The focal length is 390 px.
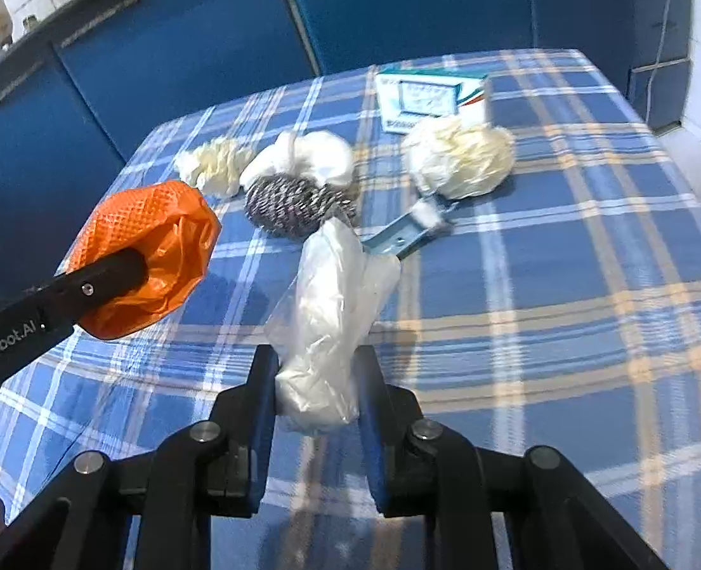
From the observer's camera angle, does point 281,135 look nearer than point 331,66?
Yes

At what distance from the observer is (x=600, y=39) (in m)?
0.646

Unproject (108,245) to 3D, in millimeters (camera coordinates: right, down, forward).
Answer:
(-105, -16, 146)

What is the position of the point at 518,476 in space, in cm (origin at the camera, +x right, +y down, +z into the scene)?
(3.6, 4.0, 6.9)

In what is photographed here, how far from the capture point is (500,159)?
0.678ft

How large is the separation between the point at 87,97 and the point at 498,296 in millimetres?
657

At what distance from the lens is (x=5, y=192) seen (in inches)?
20.48

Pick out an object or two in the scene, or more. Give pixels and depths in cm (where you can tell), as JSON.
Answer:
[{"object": "white-and-green cardboard box", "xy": [431, 99], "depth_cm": 25.5}, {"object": "clear bag", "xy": [327, 319]}]

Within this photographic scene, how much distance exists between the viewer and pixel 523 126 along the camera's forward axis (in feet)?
0.864

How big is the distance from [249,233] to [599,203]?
0.236m

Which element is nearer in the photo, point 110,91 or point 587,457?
point 587,457

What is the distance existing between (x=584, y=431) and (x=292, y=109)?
0.379 m

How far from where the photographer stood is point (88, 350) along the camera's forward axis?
0.241m

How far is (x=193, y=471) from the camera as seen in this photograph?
2.49 inches

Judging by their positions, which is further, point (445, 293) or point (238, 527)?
point (445, 293)

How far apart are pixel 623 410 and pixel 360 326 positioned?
0.126 metres

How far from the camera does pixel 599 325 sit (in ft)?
0.529

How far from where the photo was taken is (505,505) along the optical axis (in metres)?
0.067
